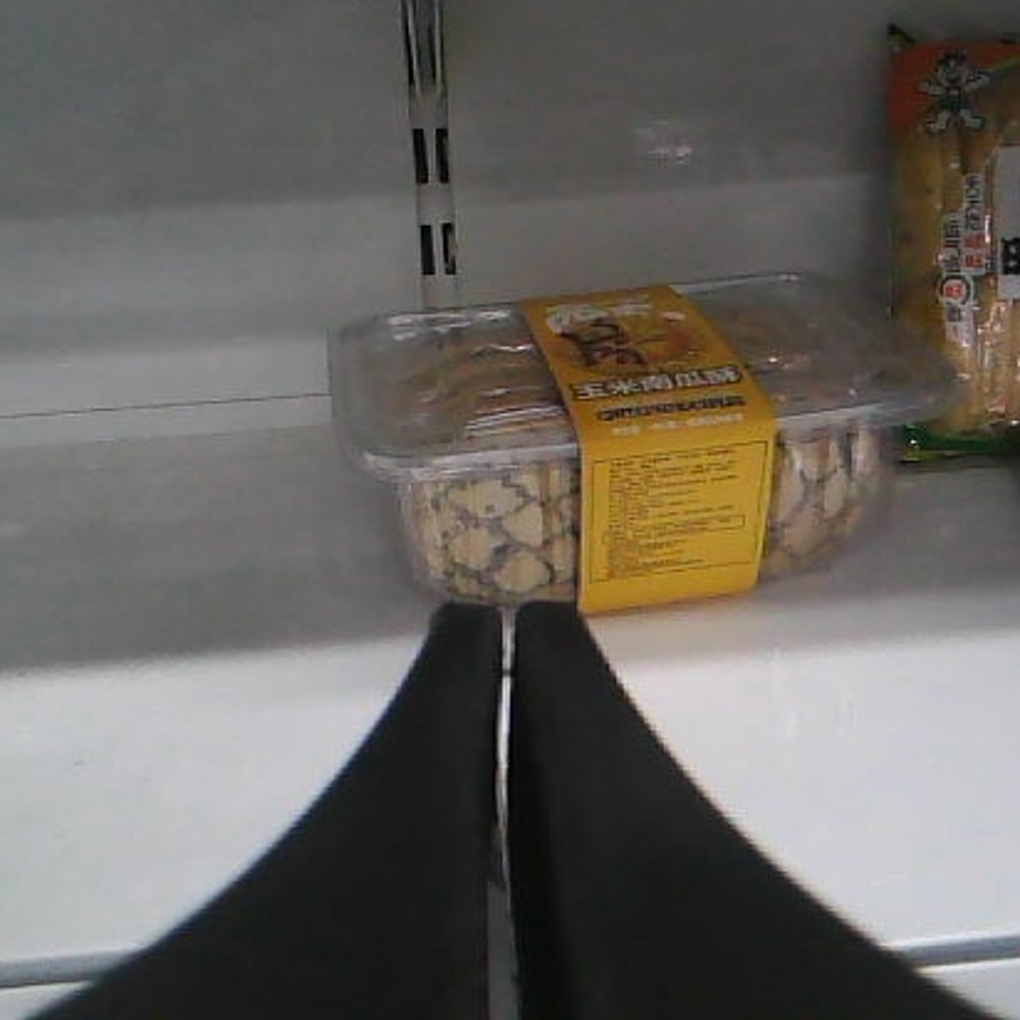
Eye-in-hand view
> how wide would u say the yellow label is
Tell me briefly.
About 0.072 m, judging by the image.
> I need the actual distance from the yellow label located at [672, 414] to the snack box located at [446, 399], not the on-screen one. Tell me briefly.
Somewhere around 0.094 m.
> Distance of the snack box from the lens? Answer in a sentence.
I'd estimate 0.489 m.
